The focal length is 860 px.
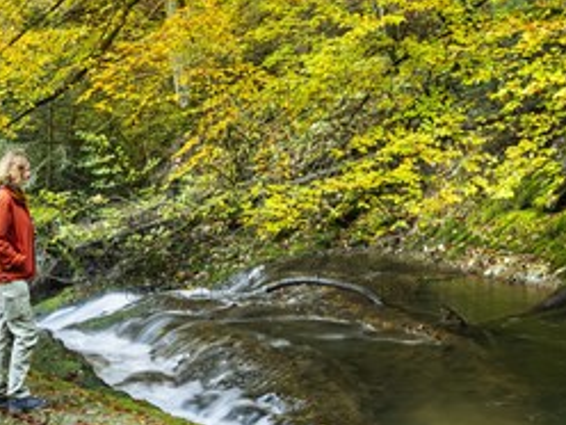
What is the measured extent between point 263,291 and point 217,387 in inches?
150

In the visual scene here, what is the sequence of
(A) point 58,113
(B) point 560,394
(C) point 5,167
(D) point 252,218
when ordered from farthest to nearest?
(A) point 58,113
(D) point 252,218
(B) point 560,394
(C) point 5,167

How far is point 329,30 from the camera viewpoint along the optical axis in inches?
460

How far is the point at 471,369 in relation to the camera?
27.1 feet

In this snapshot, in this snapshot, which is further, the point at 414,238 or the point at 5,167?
the point at 414,238

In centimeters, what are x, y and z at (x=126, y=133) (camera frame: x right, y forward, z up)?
(-314, 1758, 161)

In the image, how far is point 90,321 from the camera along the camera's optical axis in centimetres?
1214

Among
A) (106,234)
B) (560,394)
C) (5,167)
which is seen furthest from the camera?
(106,234)

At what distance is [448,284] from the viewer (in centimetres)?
1257

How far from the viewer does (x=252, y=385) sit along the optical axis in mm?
8207

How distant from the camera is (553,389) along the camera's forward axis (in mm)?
7740

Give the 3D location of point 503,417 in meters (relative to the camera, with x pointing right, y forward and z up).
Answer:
(1.86, 7.21, -1.72)

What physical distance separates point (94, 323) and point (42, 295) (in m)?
4.04

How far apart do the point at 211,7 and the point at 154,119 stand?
9.48m

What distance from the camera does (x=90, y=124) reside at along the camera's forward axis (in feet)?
58.3

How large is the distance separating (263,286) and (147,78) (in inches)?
135

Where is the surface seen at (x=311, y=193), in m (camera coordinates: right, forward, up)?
(0.30, 8.63, 0.20)

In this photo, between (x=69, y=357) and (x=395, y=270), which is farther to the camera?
(x=395, y=270)

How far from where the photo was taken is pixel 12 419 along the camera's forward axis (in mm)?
6027

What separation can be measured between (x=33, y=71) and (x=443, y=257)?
7882 millimetres

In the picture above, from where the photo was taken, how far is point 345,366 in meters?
8.59

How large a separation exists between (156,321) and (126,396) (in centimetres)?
343

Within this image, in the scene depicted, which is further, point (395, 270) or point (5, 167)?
point (395, 270)
